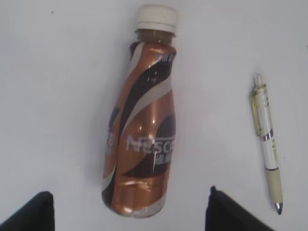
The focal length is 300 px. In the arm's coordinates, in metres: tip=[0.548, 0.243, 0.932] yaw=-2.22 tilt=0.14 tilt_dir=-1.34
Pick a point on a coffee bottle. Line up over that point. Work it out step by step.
Coffee bottle: at (142, 130)
Spot straight below the gripper: (115, 137)
Gap right in the picture: about 0.021 m
Gap up in the picture: about 0.007 m
Picture right, in the arm's axes = (cos(yaw), sin(yaw)) = (cos(-2.22), sin(-2.22)) = (-0.605, -0.797)
Picture up, in the arm's axes = (-sin(yaw), cos(yaw)) = (0.797, -0.605)
Move = gap right * picture right + gap up * picture up = 0.021 * (-0.605, -0.797) + 0.007 * (0.797, -0.605) = (-0.007, -0.021) m
Goal = tip + move = (0.548, 0.243) + (-0.007, -0.021) = (0.541, 0.222) m
Length of the move = sqrt((-0.007)^2 + (-0.021)^2) = 0.022 m
Lined up before moving (within 0.02 m)? 0.022 >= 0.02, so no
